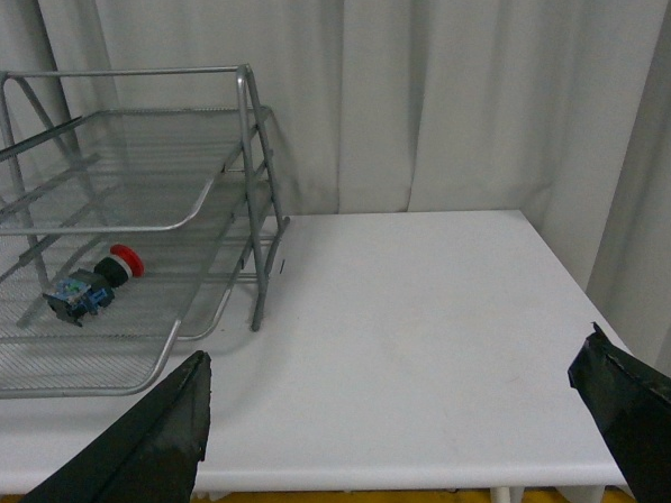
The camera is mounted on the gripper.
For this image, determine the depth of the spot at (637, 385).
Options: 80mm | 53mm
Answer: 80mm
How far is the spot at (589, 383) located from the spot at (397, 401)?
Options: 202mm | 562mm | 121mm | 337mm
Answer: 337mm
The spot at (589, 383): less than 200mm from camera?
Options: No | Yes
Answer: Yes
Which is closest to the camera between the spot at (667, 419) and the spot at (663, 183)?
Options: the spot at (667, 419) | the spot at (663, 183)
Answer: the spot at (667, 419)
